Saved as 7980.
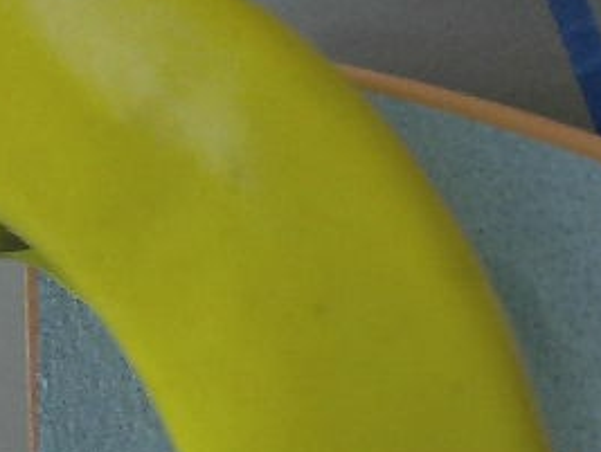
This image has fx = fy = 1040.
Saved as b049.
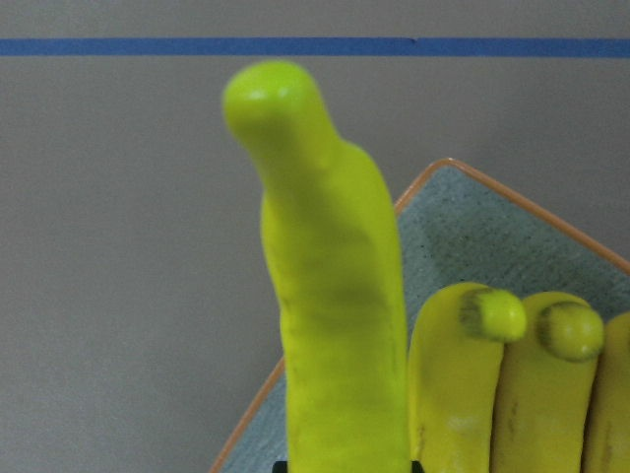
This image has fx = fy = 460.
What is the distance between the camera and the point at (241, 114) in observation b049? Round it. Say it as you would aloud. thirteen centimetres
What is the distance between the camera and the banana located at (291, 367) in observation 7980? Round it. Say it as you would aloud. ten centimetres
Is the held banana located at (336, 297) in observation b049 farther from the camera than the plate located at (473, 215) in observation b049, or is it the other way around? the plate
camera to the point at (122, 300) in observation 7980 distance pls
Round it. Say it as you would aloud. eleven centimetres
